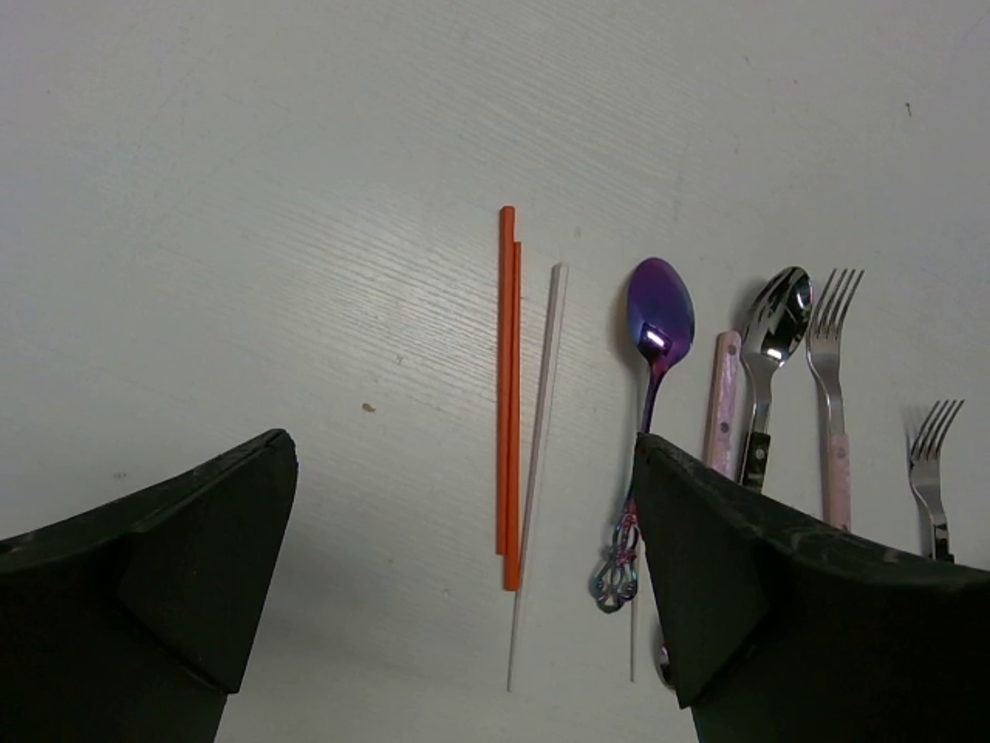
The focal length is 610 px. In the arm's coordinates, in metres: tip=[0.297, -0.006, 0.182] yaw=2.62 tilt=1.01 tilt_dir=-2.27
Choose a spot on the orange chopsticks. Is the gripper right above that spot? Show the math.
Orange chopsticks: pixel (508, 403)
Going straight down, the gripper lands at: (387, 440)
Offset right in the picture ~ 0.064 m
Offset up in the picture ~ 0.019 m
Picture right, in the arm's axes = (cos(yaw), sin(yaw)) = (cos(2.62), sin(2.62)) = (-0.867, 0.498)
Picture up, in the arm's axes = (-sin(yaw), cos(yaw)) = (-0.498, -0.867)
Move = offset right * picture right + offset up * picture up = 0.064 * (-0.867, 0.498) + 0.019 * (-0.498, -0.867) = (-0.065, 0.015) m
New position = tip + move = (0.297, -0.006) + (-0.065, 0.015) = (0.232, 0.009) m
Length of the move = sqrt((-0.065)**2 + 0.015**2) = 0.067 m
Lined up (within 0.02 m)? 0.067 >= 0.02, so no
